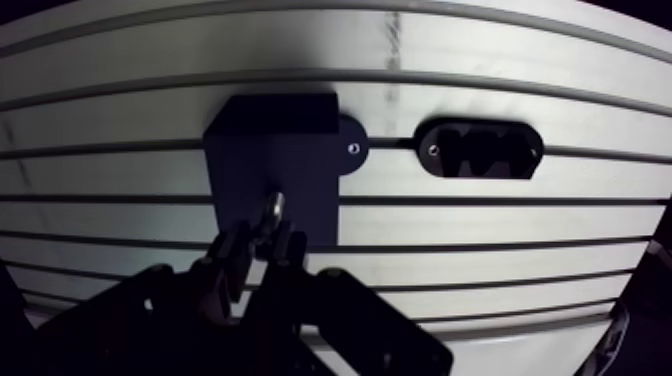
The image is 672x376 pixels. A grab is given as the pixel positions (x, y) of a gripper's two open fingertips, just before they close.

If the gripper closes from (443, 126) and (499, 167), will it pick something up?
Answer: No

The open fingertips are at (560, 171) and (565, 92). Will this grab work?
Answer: No

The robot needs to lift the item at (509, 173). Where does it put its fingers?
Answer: [[474, 104], [477, 186]]

